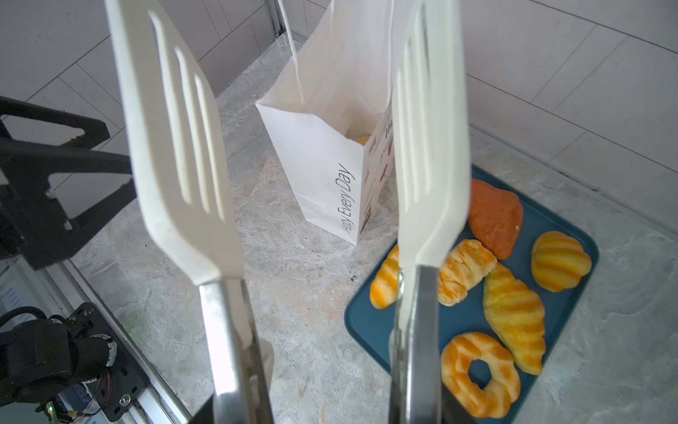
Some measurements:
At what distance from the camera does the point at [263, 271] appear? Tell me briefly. About 447 millimetres from the camera.
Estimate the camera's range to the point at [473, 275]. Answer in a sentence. It's 370 millimetres away.
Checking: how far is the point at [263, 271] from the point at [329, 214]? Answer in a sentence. That's roughly 172 millimetres.
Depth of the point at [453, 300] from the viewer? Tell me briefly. 367 millimetres, roughly.
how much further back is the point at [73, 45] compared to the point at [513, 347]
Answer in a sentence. I'd say 65 millimetres.
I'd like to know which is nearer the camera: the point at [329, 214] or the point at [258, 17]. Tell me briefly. The point at [329, 214].
